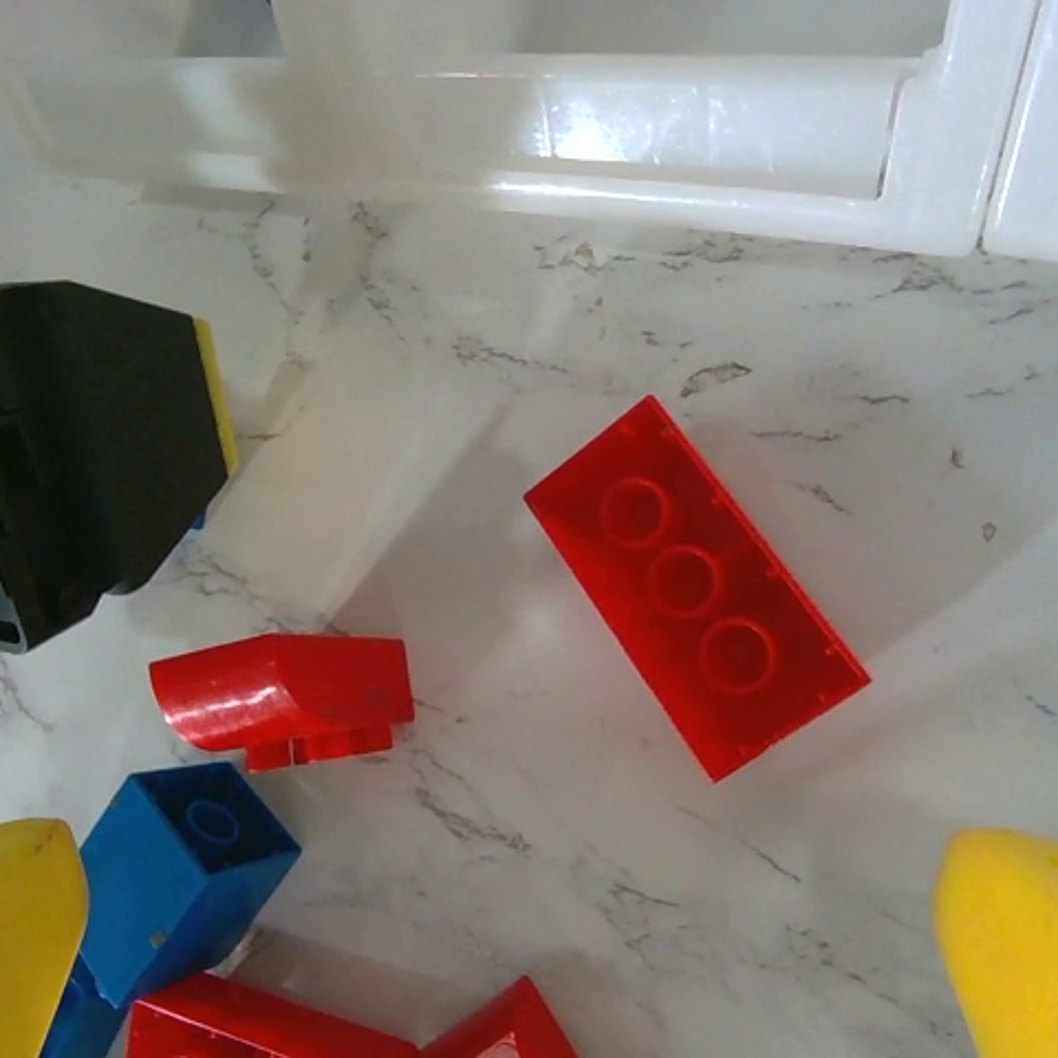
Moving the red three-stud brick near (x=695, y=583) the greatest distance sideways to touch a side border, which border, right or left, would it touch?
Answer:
left
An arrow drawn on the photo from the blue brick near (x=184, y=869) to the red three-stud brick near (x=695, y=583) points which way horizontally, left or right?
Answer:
right
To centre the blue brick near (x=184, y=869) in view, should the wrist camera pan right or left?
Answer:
left
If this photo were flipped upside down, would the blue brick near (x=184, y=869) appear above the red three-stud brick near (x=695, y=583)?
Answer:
yes
